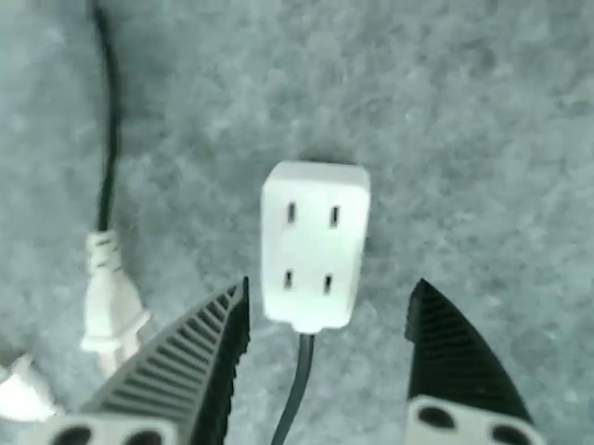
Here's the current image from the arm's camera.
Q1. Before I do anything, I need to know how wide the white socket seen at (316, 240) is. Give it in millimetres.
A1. Around 30 mm across.

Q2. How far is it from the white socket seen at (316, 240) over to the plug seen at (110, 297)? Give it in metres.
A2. That's roughly 0.079 m.

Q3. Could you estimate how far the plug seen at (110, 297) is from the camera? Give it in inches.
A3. It's 5.9 in away.

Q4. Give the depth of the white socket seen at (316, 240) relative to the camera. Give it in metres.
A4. I'd estimate 0.124 m.

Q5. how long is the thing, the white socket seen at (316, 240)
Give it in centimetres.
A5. Approximately 5.5 cm.

